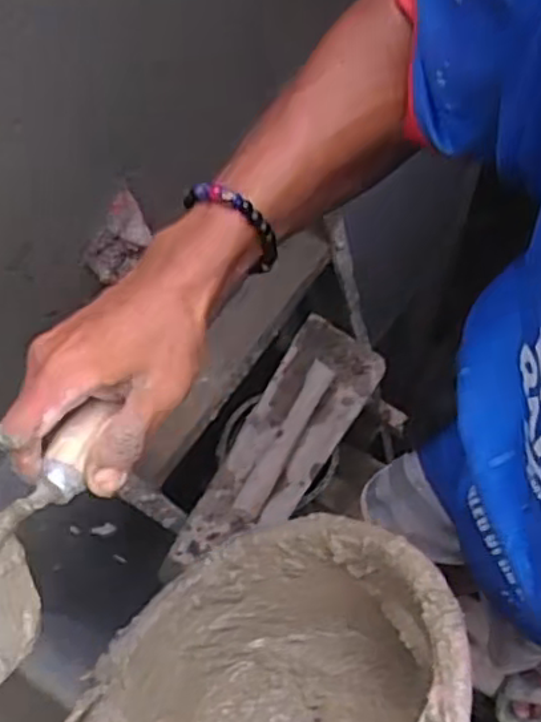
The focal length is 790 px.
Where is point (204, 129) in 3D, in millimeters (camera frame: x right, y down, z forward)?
(-67, -232, 833)

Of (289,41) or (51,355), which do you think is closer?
(51,355)

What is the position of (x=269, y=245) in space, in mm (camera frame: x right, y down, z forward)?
(-1, -62, 437)

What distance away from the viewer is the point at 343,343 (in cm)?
127.8

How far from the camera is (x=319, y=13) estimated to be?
1.198 m

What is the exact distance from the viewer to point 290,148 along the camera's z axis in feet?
1.457

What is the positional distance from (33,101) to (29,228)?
11.4 centimetres

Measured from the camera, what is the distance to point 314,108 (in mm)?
445

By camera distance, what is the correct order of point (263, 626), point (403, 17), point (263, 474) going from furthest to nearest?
point (263, 474) → point (263, 626) → point (403, 17)

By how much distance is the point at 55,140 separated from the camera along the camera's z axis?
2.253ft

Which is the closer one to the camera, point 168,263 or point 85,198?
point 168,263

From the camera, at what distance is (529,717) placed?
131.4 cm

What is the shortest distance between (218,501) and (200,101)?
23.81 inches

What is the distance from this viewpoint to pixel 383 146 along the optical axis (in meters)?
0.467

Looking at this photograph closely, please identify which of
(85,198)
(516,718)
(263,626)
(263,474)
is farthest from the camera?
(516,718)

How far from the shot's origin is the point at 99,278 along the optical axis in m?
0.823

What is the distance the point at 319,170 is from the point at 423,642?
27.8cm

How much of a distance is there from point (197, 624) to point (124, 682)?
6.4 cm

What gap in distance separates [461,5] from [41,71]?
355mm

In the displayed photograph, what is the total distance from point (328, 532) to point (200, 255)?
20.5 cm

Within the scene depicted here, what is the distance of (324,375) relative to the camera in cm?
121.0

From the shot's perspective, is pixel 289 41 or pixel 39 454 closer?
pixel 39 454

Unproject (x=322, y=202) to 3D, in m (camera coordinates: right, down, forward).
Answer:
(0.030, -0.090, 0.466)
